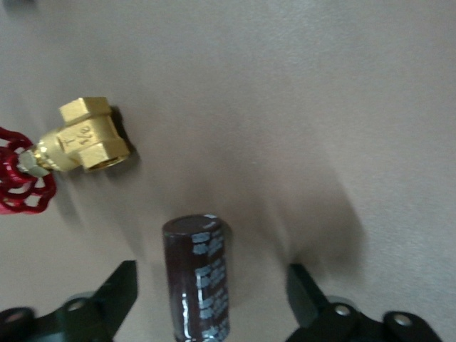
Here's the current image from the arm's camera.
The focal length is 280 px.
Ranked by vertical place in the image, with rank 1 nearest the top edge, which of the dark brown electrolytic capacitor or the brass valve has the higher-numbered rank?
[A] the brass valve [B] the dark brown electrolytic capacitor
Answer: [B] the dark brown electrolytic capacitor
In a top-to-bottom list of what's in the photo, would the brass valve be placed after the dark brown electrolytic capacitor?
[A] yes [B] no
Answer: [B] no
In the horizontal range covered by the dark brown electrolytic capacitor and the red handwheel, is the red handwheel at the right or left end?
[A] left [B] right
Answer: [A] left
Hauling the red handwheel over to the dark brown electrolytic capacitor, which side of the red handwheel is the leading side, left or right?
[A] right [B] left
Answer: [A] right
